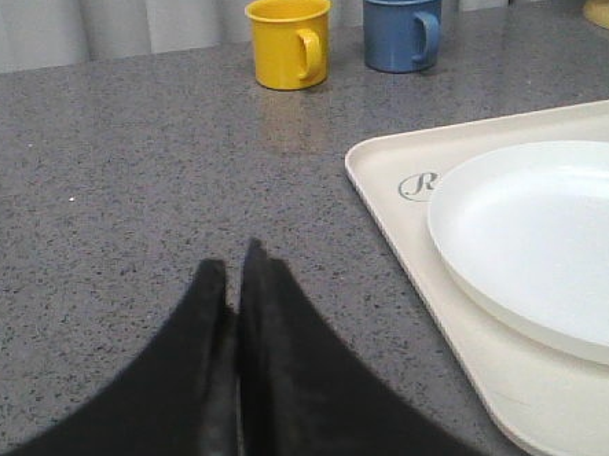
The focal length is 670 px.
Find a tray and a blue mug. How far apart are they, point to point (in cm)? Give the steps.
Tray: pixel (589, 416), depth ≈ 27.7 cm
Blue mug: pixel (402, 8), depth ≈ 58.6 cm
Gap across the image ≈ 23.3 cm
Depth gap = 58.6 - 27.7 = 30.9 cm
Total distance = sqrt(gap across the image^2 + depth gap^2) = sqrt(23.3^2 + 30.9^2) = 38.7 cm
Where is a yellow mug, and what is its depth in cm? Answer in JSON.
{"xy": [289, 22], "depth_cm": 57.1}
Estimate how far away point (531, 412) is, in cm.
28.2
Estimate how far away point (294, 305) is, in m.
0.100
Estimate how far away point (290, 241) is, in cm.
40.3
